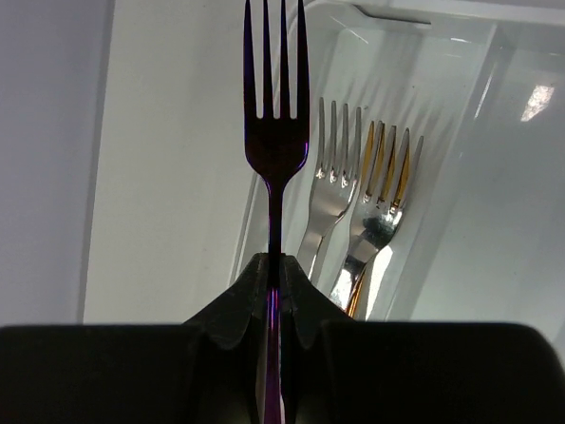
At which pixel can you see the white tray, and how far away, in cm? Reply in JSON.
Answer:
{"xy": [391, 6], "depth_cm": 16.5}

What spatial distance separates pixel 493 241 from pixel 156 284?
0.239 meters

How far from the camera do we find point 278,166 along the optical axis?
135 millimetres

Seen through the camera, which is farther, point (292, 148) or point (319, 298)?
point (292, 148)

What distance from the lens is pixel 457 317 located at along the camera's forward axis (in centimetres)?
18.0

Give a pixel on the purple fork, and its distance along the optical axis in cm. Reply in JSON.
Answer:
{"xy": [275, 128], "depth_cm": 13.6}

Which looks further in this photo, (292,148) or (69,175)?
(69,175)

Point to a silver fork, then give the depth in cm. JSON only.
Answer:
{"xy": [333, 189], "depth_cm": 20.0}

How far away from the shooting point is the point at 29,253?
32.7 cm

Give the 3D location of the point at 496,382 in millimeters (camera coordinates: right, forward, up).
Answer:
(17, 31, -14)

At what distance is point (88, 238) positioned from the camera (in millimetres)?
343

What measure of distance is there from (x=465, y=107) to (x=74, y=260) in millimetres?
357

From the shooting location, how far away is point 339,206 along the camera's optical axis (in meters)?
0.200

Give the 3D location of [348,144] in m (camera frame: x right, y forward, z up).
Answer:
(0.034, 0.194, 0.035)

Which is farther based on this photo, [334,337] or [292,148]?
[292,148]

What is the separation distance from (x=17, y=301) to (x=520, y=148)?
15.77 inches

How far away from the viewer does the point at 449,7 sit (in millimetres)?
154

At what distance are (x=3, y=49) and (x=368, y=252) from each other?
0.285 metres

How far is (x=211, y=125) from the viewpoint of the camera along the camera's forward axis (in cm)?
24.6

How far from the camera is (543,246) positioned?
6.24 inches

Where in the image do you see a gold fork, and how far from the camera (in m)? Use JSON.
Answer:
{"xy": [384, 184], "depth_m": 0.186}
